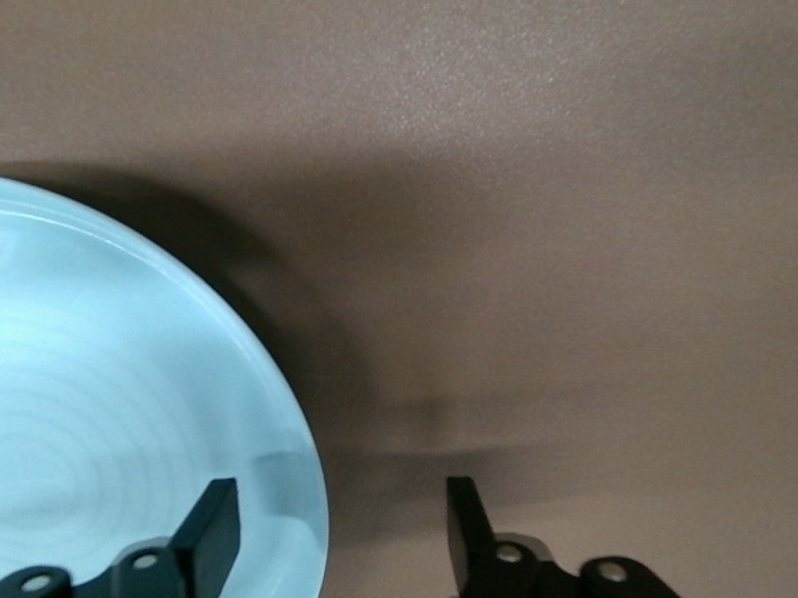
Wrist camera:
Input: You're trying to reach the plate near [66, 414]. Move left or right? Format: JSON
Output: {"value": "left"}
